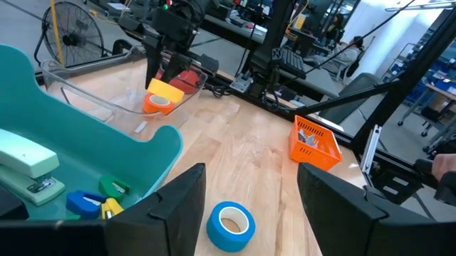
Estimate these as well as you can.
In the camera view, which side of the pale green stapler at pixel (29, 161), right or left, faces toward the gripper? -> right
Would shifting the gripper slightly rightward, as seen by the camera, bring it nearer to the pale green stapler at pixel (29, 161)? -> no
